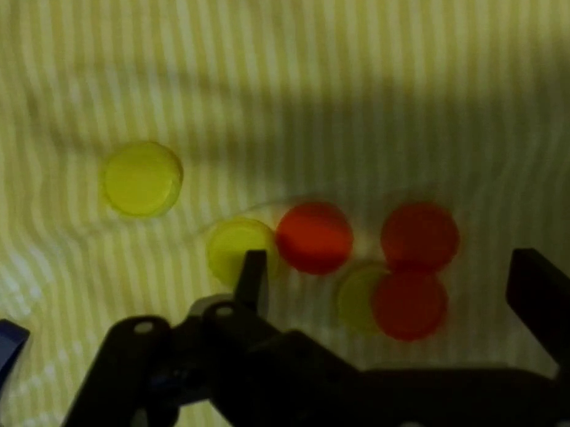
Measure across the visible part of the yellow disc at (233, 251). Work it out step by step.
Physical size ≈ 3.1 cm
Edges: (206, 258), (274, 242)
Size in the image = √((274 - 206)² + (258 - 242)²) = 70 px
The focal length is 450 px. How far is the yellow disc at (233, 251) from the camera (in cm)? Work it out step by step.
Distance from the camera = focal length · physical size / size in the image = 450 · 3.1 / 70 = 19.9 cm
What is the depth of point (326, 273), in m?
0.198
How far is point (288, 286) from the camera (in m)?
0.200
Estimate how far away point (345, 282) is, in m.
0.195
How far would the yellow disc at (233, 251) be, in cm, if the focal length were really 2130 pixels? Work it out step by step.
Distance from the camera = focal length · physical size / size in the image = 2130 · 3.1 / 70 = 94.3 cm
